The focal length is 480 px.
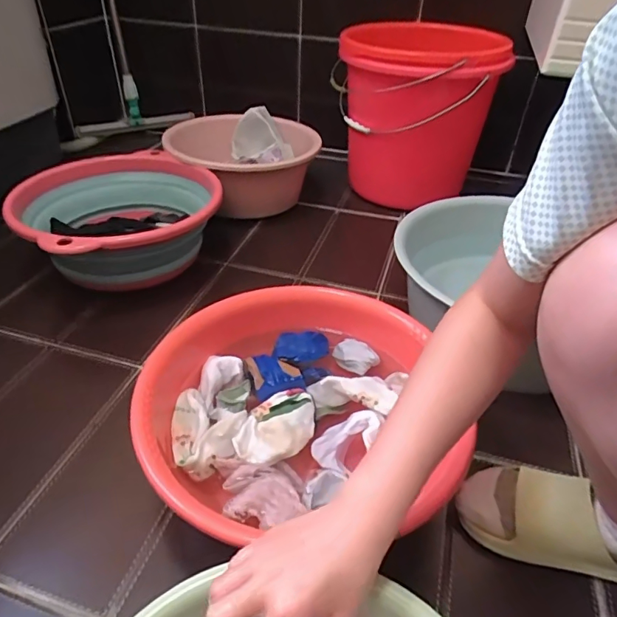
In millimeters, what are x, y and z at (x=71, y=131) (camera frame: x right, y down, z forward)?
(-648, -486, 1303)

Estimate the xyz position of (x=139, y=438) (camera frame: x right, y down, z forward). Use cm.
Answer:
(-16.3, 12.6, 45.9)

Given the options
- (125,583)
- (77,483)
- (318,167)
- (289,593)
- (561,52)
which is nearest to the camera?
(289,593)

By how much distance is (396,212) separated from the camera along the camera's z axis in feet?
3.582

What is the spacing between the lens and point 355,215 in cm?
108.8

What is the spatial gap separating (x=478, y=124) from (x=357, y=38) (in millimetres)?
314

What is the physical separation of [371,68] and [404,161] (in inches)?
7.50

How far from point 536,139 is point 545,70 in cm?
57.2

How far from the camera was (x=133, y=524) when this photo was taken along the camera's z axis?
0.537 m

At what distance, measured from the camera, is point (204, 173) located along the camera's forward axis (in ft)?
3.055

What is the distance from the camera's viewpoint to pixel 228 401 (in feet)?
1.830

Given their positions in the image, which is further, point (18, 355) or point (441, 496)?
point (18, 355)

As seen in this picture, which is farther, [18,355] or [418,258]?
[418,258]

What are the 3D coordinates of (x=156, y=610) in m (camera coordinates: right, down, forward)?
(-0.110, 0.219, 0.344)

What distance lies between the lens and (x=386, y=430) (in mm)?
371

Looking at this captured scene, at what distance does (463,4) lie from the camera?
1127 mm

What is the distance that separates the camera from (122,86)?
1335 millimetres

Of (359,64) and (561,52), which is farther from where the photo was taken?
(359,64)

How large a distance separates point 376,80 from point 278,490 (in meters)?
0.784

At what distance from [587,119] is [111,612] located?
54.5 centimetres

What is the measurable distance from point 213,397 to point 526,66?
108.3cm

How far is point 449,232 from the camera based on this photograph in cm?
83.9

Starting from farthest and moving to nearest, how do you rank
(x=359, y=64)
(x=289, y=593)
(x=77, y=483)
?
(x=359, y=64) → (x=77, y=483) → (x=289, y=593)
